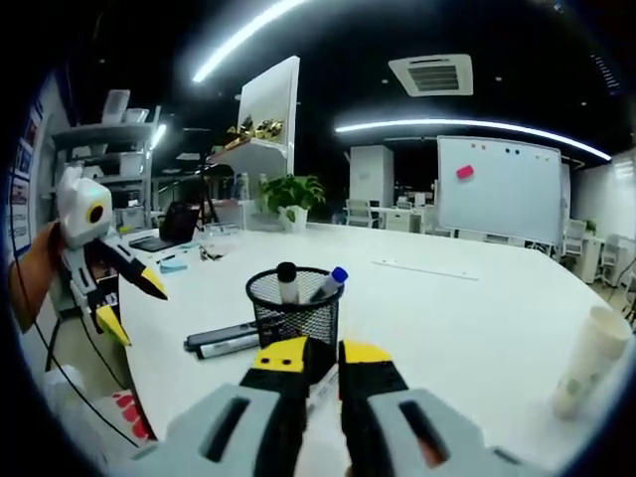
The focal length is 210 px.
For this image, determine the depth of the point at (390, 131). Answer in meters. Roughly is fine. 4.66 m
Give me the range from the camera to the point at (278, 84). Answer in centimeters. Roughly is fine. 127 cm
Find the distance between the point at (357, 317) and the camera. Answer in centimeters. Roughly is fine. 30 cm
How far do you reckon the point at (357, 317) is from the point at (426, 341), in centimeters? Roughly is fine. 11 cm
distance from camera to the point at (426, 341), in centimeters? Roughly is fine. 23 cm
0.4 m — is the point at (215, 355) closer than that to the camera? yes
